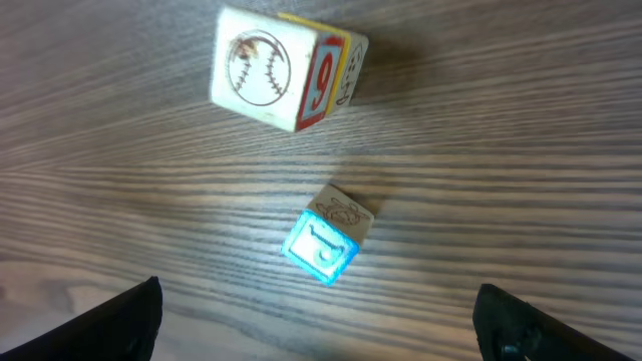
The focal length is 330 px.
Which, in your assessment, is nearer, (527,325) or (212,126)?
(527,325)

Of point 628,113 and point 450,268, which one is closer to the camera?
point 628,113

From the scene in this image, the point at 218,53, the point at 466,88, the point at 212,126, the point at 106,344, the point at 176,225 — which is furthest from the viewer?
the point at 176,225

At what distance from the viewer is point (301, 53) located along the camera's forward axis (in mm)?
87

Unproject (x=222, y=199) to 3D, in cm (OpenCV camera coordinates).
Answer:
(-5.7, 1.2, 19.5)

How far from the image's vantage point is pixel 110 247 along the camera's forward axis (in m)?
0.25

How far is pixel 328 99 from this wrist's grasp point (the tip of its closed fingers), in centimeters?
6.6

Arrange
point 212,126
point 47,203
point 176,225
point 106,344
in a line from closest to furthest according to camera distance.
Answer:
point 106,344 → point 212,126 → point 176,225 → point 47,203

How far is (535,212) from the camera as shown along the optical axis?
13.5cm

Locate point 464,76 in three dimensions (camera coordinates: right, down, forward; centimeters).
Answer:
(5.8, -4.1, 12.8)

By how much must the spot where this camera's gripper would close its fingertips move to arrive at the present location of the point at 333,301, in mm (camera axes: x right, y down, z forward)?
(9, 37, 97)

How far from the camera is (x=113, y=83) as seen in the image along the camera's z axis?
0.19 meters

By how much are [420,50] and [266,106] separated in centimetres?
7.3

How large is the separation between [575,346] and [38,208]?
0.35m

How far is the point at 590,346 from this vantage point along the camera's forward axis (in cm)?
6.0

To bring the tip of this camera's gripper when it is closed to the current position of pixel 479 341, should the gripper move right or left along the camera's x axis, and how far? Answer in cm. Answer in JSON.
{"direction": "right", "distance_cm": 4.6}

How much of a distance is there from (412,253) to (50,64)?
250 millimetres

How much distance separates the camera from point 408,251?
0.16m

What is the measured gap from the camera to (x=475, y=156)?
136 mm

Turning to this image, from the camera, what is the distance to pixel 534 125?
0.12 m

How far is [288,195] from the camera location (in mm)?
177

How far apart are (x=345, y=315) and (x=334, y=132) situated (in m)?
0.11

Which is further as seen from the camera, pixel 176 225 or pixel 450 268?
pixel 176 225

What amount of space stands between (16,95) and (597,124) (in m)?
0.34

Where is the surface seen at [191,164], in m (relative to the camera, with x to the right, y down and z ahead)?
(-0.076, -0.009, 0.194)

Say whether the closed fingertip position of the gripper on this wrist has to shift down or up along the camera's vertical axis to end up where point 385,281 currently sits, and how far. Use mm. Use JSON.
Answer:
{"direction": "down", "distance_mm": 20}

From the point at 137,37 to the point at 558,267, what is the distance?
0.774ft
